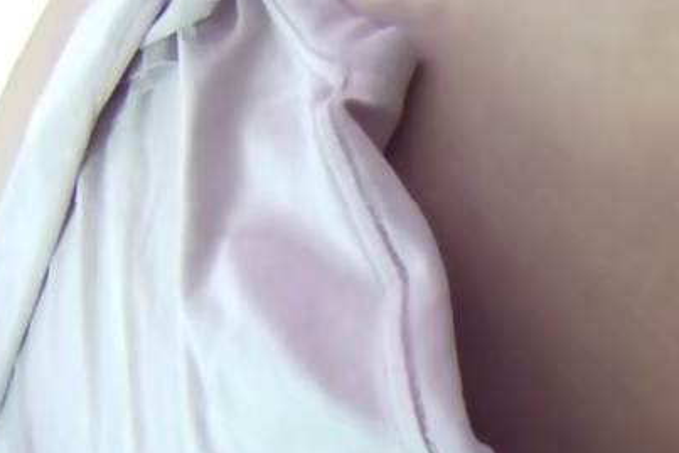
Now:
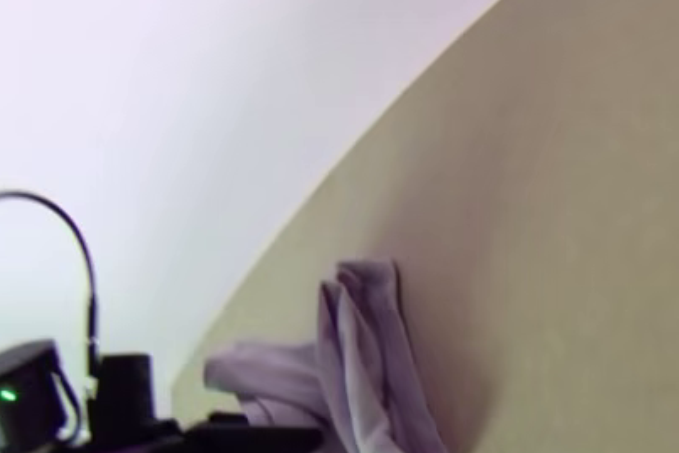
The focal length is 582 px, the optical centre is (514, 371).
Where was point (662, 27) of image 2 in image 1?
out of view
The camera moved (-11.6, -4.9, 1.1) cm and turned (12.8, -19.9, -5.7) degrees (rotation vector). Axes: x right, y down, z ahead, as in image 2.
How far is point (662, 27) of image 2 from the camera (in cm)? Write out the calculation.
In image 1: out of view, so can't triangulate
Depth ≈ 25.6 cm
